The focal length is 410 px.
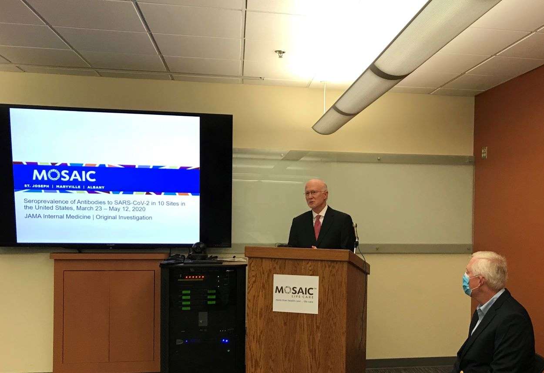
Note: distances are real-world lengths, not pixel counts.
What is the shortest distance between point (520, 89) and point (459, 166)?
3.20 feet

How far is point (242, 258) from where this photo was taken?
4.04 m

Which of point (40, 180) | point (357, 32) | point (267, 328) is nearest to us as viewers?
point (267, 328)

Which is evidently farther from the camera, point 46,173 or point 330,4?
point 46,173

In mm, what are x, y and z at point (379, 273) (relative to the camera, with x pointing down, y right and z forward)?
(904, 1108, 4203)

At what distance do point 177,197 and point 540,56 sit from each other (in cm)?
321

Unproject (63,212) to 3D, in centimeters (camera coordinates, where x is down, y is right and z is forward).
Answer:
(23, -185, 361)

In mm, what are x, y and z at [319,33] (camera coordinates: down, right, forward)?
(-1067, 332, 2834)

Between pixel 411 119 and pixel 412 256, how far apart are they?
1.45 m

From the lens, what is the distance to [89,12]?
2613 millimetres

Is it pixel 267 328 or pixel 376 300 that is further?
pixel 376 300

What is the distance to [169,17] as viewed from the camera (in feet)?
8.75

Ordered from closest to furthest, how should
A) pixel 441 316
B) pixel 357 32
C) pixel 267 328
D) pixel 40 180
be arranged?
pixel 267 328, pixel 357 32, pixel 40 180, pixel 441 316

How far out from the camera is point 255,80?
4.02 m

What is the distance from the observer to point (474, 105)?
4.38 m

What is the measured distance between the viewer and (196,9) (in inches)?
100

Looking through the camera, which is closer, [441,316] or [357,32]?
[357,32]

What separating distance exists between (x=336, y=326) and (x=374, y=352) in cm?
227

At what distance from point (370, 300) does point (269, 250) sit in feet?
7.57

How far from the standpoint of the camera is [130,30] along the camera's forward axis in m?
2.88

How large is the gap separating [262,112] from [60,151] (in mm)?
1918

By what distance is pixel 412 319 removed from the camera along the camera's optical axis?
422 cm

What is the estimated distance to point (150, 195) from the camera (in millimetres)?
3684
